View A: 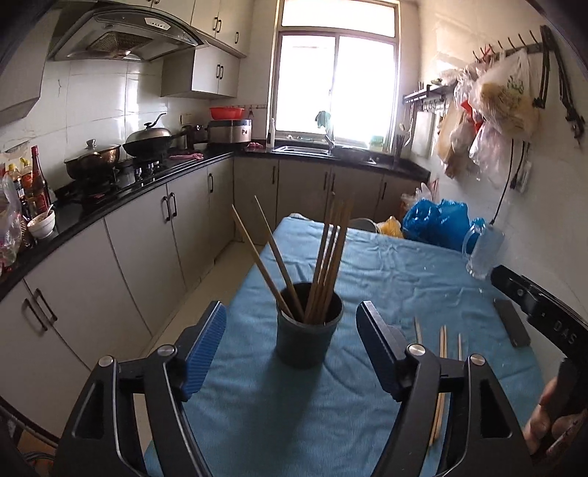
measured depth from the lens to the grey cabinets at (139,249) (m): 0.82
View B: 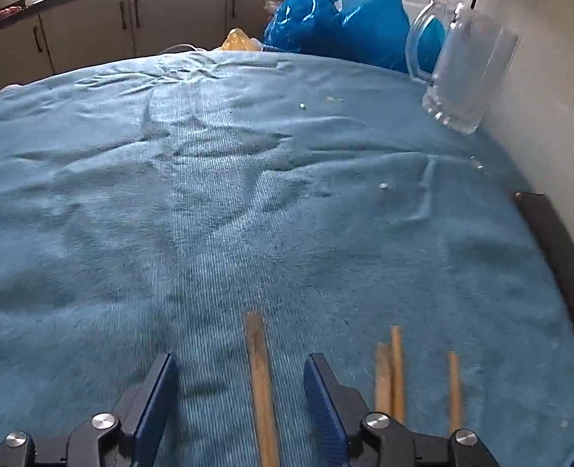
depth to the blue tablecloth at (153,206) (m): 0.16
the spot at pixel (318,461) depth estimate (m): 0.10
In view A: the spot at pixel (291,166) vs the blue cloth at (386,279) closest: blue cloth at (386,279)
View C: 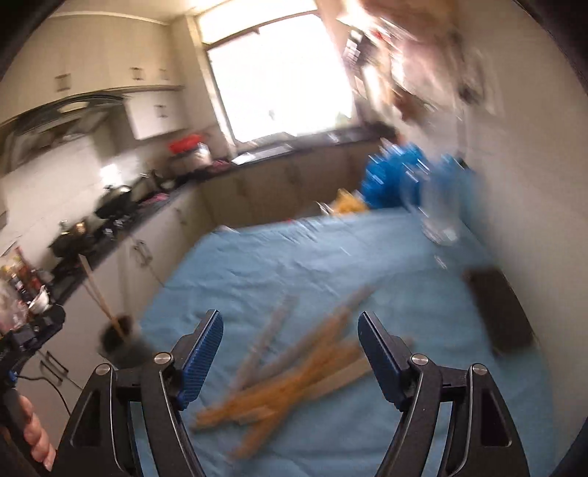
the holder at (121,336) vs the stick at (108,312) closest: holder
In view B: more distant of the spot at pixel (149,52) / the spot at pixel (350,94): spot at pixel (149,52)
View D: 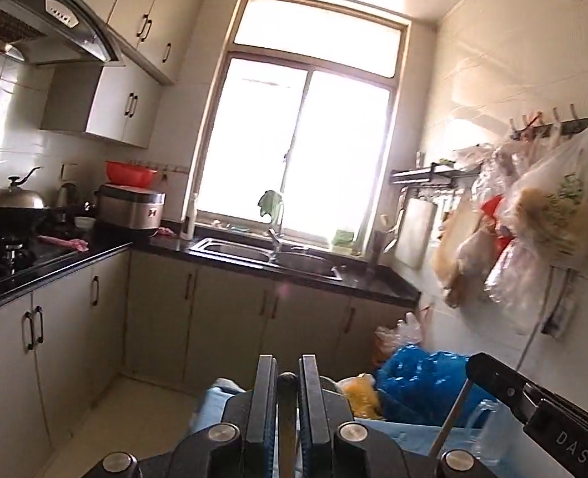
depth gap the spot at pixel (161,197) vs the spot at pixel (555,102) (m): 0.85
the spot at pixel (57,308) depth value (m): 0.94
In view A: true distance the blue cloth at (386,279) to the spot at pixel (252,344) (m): 0.33
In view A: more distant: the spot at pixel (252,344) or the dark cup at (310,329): spot at pixel (252,344)
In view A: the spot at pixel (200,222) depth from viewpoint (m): 1.30
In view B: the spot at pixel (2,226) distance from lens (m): 0.14
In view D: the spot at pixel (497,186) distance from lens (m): 0.88
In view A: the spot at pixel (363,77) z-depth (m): 1.56
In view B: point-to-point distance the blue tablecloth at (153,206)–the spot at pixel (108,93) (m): 0.17
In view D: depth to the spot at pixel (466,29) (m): 1.47
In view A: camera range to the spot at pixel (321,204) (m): 1.61
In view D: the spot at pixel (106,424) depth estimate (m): 1.20
